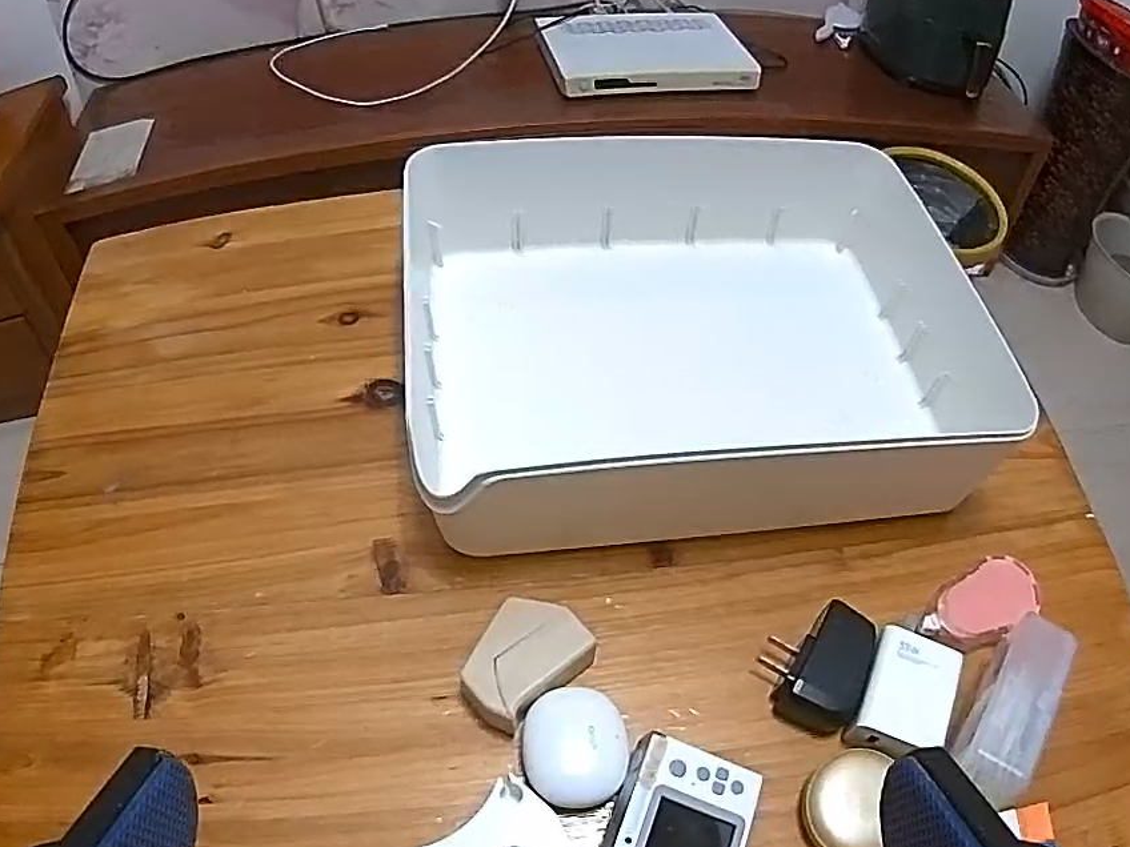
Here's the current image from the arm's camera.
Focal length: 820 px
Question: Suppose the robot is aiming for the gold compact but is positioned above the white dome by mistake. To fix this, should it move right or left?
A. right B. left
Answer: A

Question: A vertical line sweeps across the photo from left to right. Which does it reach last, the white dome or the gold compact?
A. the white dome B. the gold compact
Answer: B

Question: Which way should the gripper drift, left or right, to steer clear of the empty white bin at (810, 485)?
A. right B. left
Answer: B

